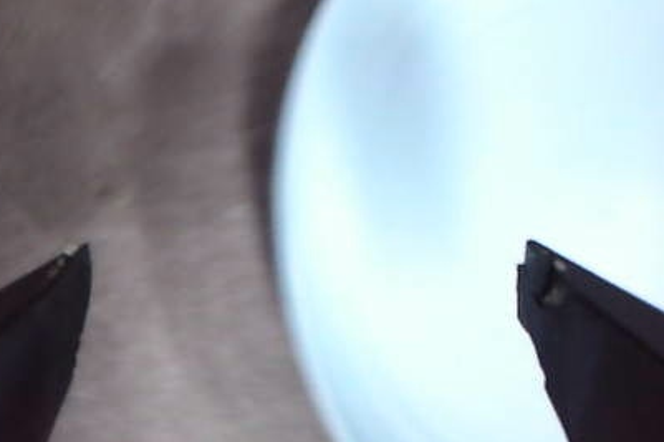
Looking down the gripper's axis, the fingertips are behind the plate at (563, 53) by nine centimetres.
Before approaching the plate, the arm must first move seven centimetres right and one centimetre up.
